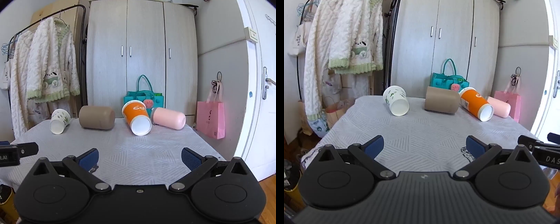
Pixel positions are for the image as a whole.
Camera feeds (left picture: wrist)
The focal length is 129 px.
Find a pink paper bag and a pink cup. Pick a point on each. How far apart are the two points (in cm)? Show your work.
Pink paper bag: at (211, 119), depth ~ 84.1 cm
Pink cup: at (170, 118), depth ~ 40.5 cm
Offset across the image ~ 43.4 cm
Depth offset = 84.1 - 40.5 = 43.6 cm
Straight-line distance = sqrt(offset across the image**2 + depth offset**2) = sqrt(43.4**2 + 43.6**2) = 61.5 cm
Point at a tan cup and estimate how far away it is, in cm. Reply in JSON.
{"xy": [97, 120], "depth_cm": 37.0}
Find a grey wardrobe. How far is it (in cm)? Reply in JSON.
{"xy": [143, 57], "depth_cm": 100.3}
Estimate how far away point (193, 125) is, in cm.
120.8
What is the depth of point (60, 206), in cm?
3.8
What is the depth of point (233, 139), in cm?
67.5
